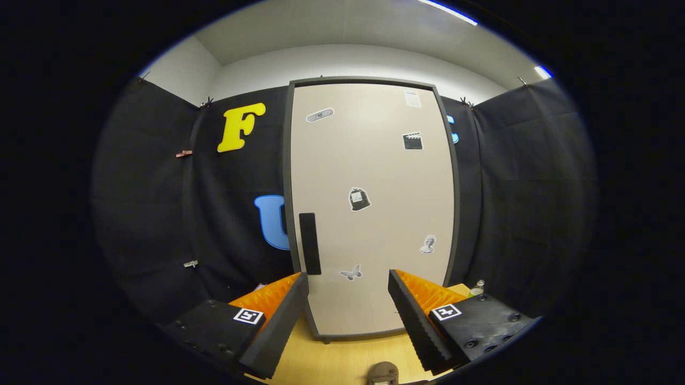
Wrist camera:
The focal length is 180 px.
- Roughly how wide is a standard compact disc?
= A standard compact disc is about 12 centimetres across.
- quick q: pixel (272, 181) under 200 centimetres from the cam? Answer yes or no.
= Yes
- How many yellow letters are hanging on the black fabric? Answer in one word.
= One
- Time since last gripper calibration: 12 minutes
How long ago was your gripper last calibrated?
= 12 minutes ago
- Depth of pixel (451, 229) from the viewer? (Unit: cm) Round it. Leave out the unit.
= 35
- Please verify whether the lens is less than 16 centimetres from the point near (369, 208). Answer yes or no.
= No
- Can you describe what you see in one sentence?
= A pale door-like panel with a dark frame and several stickers stands in front of black curtains, with my two gripper fingers reaching in from below.
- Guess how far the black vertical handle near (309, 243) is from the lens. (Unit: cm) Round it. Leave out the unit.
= 34
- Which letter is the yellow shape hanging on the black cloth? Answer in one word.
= F
